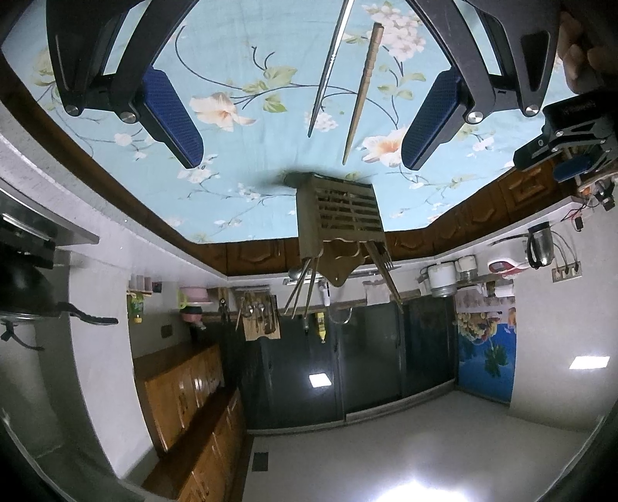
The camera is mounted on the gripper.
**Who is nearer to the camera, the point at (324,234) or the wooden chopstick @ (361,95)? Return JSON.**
{"answer": "wooden chopstick @ (361,95)"}

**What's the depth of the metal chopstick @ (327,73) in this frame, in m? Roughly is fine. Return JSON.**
{"answer_m": 0.2}

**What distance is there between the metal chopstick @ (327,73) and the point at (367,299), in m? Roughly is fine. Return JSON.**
{"answer_m": 2.0}

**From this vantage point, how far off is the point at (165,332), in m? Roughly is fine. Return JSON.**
{"answer_m": 1.4}

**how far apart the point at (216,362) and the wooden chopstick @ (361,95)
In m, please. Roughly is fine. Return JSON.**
{"answer_m": 2.0}

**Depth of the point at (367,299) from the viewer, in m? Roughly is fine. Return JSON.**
{"answer_m": 2.0}

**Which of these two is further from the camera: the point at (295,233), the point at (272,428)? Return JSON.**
{"answer": "point at (272,428)"}

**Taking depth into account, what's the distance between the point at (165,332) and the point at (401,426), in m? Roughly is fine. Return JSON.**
{"answer_m": 2.2}

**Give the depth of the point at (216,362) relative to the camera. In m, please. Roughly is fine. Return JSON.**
{"answer_m": 1.6}

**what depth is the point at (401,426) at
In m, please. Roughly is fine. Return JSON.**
{"answer_m": 1.5}

